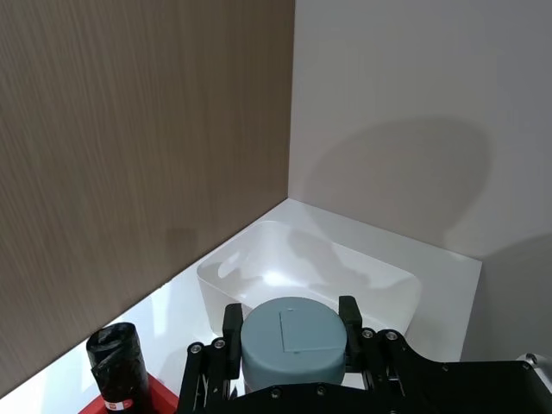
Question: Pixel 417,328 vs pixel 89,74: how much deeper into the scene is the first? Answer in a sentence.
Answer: It's 140 mm deeper.

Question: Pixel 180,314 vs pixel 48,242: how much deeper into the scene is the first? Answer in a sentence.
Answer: It's 138 mm deeper.

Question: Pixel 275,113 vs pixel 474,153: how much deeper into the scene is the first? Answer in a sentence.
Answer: It's 145 mm deeper.

